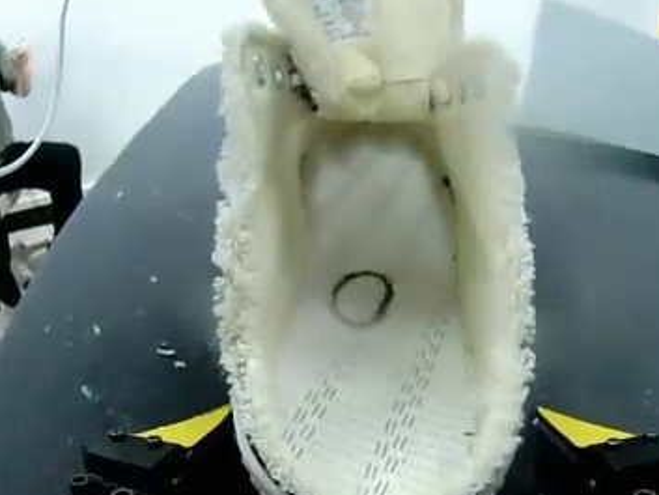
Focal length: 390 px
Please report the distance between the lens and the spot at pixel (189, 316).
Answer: approximately 151 mm
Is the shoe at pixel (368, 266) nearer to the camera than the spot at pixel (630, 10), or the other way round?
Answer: the shoe at pixel (368, 266)
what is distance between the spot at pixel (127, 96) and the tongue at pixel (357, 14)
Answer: approximately 1634 mm
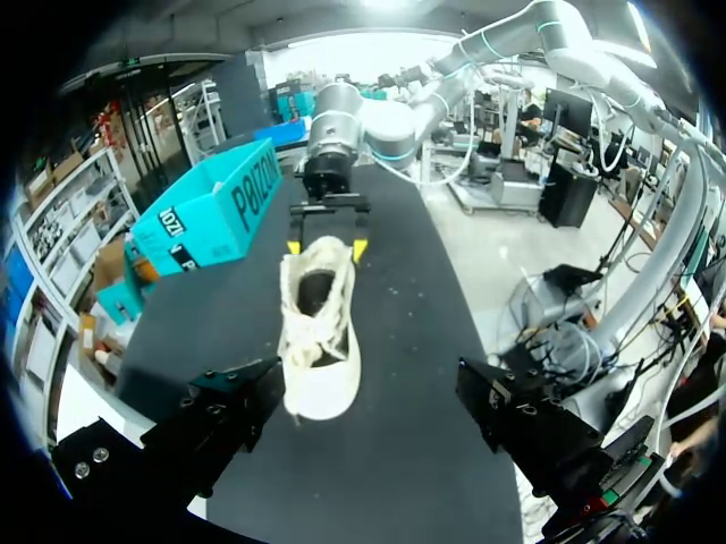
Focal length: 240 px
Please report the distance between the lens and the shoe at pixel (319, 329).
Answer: approximately 233 mm
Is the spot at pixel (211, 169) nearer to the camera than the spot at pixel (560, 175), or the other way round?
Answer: the spot at pixel (211, 169)
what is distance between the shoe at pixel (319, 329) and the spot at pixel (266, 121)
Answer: approximately 1803 mm
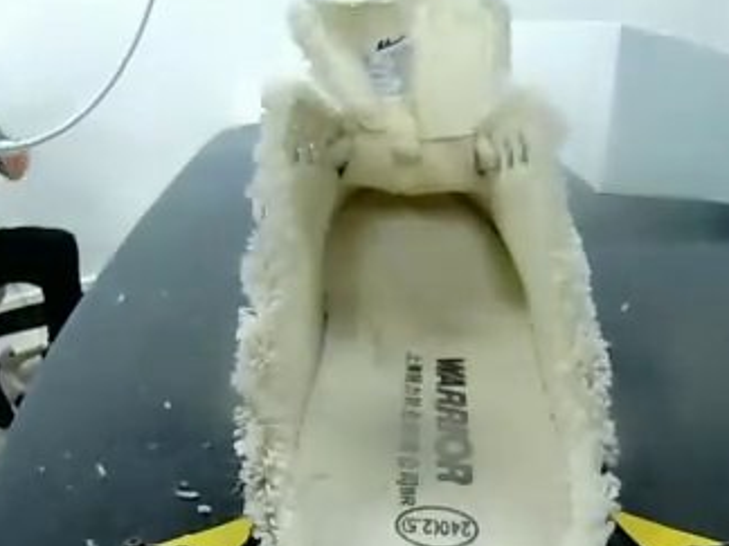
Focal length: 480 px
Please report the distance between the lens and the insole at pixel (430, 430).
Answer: approximately 116 mm
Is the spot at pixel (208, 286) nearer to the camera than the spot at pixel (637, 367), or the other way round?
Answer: the spot at pixel (637, 367)
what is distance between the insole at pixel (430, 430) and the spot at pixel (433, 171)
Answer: approximately 90 mm
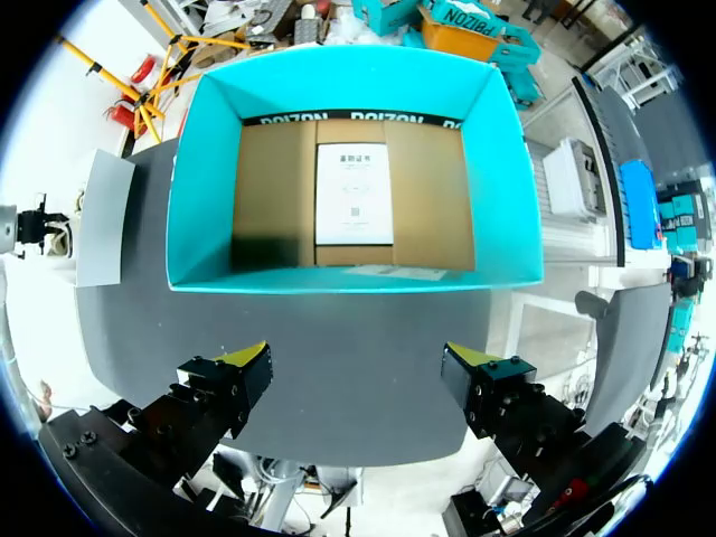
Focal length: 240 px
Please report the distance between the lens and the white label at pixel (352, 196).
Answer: approximately 347 mm
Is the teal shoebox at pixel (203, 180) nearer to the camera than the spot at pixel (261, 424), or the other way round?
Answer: the teal shoebox at pixel (203, 180)
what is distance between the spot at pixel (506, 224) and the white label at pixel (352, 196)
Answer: approximately 222 mm
